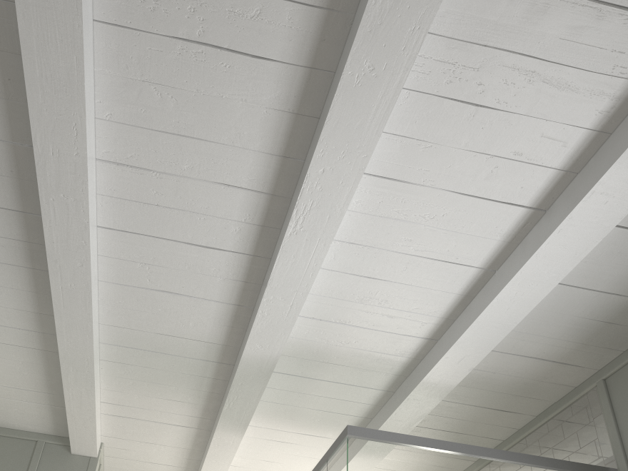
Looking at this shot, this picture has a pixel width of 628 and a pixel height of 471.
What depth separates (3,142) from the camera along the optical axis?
80.4 inches

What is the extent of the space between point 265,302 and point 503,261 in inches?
36.8

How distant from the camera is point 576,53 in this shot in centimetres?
174

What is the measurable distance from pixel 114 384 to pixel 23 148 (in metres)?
1.76

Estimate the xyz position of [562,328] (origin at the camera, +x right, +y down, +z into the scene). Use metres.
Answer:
(1.06, 0.40, 2.78)

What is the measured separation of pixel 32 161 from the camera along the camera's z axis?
211 centimetres

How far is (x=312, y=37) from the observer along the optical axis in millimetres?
1710

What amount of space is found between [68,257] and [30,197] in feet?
0.90

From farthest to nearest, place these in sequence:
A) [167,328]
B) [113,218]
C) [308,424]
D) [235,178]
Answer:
1. [308,424]
2. [167,328]
3. [113,218]
4. [235,178]

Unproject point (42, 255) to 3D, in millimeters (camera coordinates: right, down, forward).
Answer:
(-1114, 81, 2520)

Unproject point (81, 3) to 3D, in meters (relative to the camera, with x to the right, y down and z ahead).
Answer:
(-0.58, -0.58, 1.54)

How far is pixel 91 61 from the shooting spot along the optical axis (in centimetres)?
176

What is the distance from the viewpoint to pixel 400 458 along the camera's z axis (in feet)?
8.64

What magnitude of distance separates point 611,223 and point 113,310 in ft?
6.71

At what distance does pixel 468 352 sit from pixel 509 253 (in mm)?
582

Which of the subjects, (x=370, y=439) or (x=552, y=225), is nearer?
(x=552, y=225)

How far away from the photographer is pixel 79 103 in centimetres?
179

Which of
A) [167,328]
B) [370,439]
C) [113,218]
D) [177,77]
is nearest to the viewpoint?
[177,77]

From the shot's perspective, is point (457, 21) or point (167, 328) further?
point (167, 328)

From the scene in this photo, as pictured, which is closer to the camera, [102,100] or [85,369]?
[102,100]

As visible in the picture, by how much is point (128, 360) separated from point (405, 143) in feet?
6.42

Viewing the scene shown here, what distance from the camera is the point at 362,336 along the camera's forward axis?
2902 mm

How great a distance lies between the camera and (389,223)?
2291 millimetres
